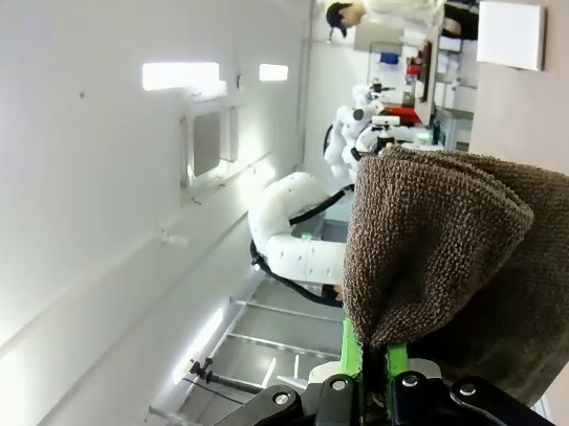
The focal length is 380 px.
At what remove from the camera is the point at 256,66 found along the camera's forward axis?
3.708 m

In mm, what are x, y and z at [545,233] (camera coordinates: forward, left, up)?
(106, -86, -6)

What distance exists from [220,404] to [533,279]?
11.405 ft

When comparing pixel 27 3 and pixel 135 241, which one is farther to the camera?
pixel 135 241

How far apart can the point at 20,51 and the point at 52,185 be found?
0.678m

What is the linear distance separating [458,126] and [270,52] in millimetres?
2594

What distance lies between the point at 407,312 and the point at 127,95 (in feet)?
7.585

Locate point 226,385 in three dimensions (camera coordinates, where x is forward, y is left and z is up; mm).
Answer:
(3274, 546, -1595)

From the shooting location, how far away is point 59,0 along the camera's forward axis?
1.404m

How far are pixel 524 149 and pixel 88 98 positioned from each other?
1.967 meters

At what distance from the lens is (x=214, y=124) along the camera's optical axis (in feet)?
10.343

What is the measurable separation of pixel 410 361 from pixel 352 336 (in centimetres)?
2.2

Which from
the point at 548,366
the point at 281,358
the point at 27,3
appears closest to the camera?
the point at 548,366

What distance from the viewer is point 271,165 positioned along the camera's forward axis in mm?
4577

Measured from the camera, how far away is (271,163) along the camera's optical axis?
179.95 inches

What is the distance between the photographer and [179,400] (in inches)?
119.15

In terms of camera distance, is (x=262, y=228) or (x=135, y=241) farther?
(x=135, y=241)

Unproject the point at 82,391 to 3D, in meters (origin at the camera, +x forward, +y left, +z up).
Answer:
(1.932, 1.248, -1.076)

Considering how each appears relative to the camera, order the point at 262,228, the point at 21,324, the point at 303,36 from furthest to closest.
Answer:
the point at 303,36, the point at 21,324, the point at 262,228

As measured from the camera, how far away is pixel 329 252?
0.914 metres

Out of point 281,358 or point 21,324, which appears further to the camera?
point 281,358

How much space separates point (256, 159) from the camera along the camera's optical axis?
409.1 centimetres

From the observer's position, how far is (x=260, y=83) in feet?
12.729
